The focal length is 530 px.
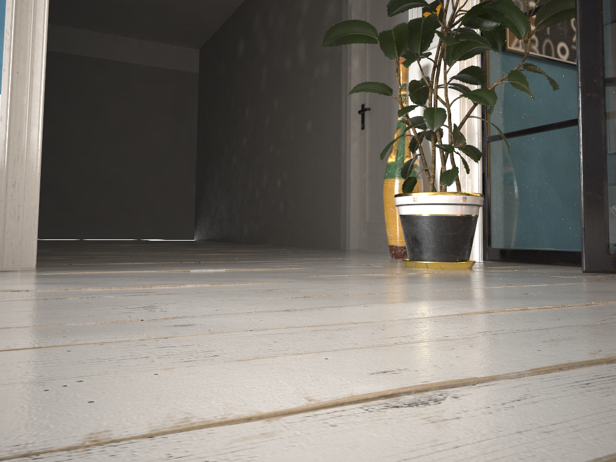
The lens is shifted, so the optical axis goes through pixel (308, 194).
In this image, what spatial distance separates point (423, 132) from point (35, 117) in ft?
4.98

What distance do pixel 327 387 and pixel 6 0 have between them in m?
1.93

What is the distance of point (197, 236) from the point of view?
8.02 meters

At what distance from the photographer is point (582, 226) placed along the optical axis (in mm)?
1795

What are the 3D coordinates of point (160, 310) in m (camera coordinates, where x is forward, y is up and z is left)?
(0.90, -0.20, 0.25)

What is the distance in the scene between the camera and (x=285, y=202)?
526cm

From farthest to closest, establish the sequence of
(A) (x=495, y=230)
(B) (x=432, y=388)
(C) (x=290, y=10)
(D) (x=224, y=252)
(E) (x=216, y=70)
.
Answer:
(E) (x=216, y=70) > (C) (x=290, y=10) > (D) (x=224, y=252) > (A) (x=495, y=230) > (B) (x=432, y=388)

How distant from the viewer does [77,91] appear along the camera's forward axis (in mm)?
7568

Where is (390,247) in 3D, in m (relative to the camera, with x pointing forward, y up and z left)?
(2.81, -0.28, -0.44)

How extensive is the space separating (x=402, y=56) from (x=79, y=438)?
2.31 metres

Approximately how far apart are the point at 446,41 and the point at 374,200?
85.1 inches

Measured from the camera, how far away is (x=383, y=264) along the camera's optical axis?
2324 millimetres

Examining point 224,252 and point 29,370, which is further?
point 224,252

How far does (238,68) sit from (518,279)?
5.61 m

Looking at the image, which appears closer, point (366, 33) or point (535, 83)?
point (366, 33)

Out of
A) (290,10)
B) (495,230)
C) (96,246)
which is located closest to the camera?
(495,230)

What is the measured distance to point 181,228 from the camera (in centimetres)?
812

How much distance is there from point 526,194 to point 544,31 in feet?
2.55

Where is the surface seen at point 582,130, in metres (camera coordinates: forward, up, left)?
(1.82, 0.22, -0.94)

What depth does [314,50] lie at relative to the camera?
485cm

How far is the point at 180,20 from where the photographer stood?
7.26 m

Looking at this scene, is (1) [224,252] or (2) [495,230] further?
(1) [224,252]

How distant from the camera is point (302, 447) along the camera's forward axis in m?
0.33
